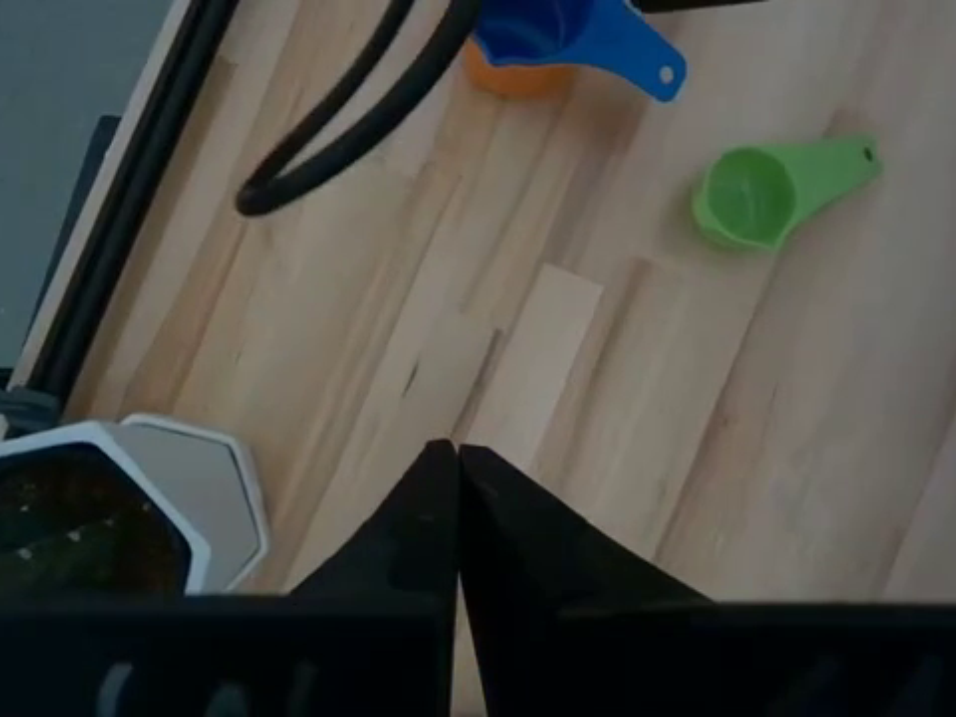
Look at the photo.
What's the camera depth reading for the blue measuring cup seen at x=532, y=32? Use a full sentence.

The blue measuring cup seen at x=532, y=32 appears at a camera distance of 0.355 m.

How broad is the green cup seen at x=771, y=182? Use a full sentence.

A gripper closing on the green cup seen at x=771, y=182 needs an opening of about 0.050 m.

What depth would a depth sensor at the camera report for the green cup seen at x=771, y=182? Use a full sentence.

The green cup seen at x=771, y=182 has a depth from the camera of 0.388 m.

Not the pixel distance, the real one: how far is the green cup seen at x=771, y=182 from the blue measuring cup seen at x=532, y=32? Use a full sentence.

The real-world distance between the green cup seen at x=771, y=182 and the blue measuring cup seen at x=532, y=32 is approximately 0.172 m.

